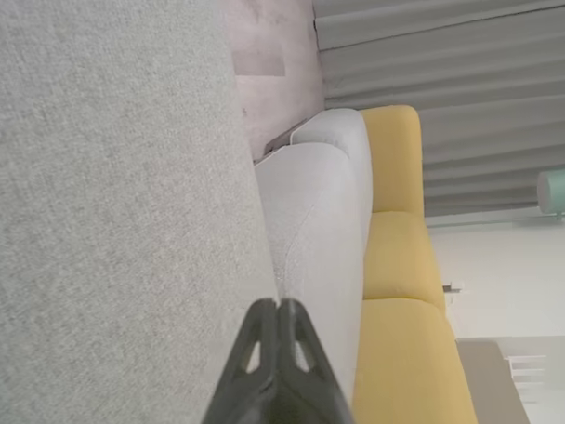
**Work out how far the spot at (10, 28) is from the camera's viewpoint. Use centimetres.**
roughly 14.3 centimetres

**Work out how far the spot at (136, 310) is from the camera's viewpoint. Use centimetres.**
roughly 18.0 centimetres

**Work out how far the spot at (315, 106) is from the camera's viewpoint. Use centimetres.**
roughly 320.7 centimetres

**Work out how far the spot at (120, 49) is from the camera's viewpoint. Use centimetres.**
roughly 20.0 centimetres

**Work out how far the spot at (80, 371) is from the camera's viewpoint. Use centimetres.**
roughly 14.6 centimetres

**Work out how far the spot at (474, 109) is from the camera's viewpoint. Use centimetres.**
roughly 354.6 centimetres

